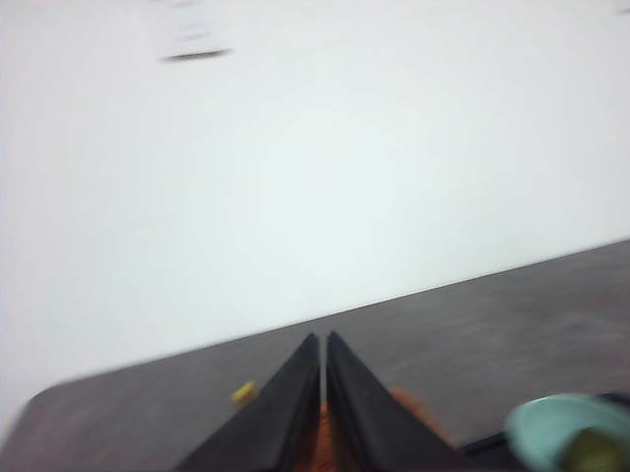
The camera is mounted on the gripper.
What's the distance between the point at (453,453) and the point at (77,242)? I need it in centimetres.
Roughly 71.6 cm in a straight line.

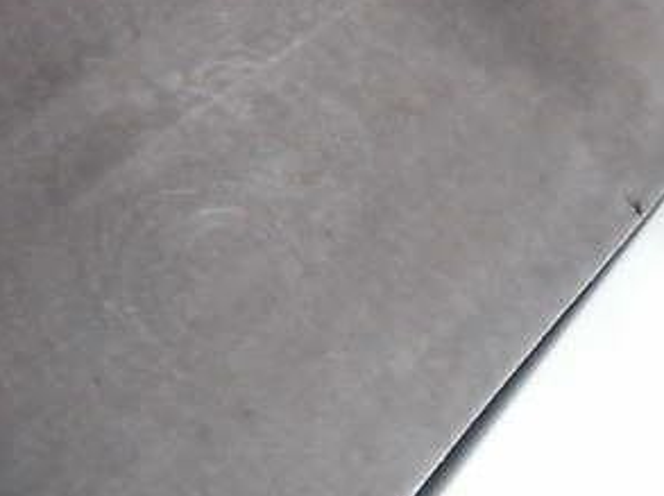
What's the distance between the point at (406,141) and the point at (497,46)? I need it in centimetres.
Roughly 7.3 cm in a straight line.

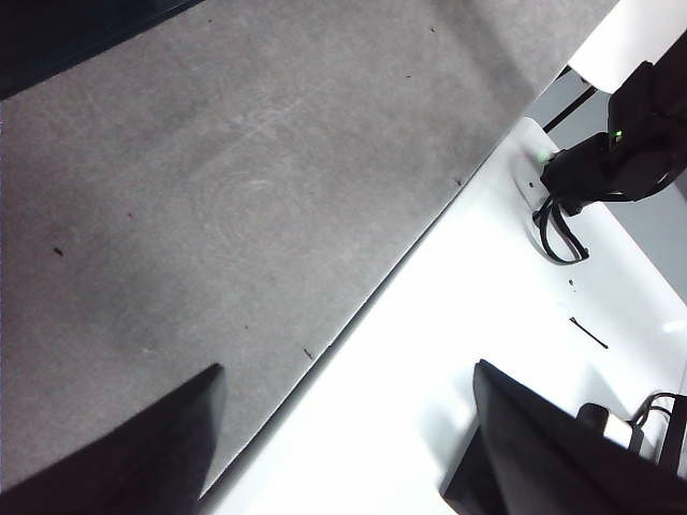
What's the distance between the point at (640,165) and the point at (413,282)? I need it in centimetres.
Roughly 20.5 cm in a straight line.

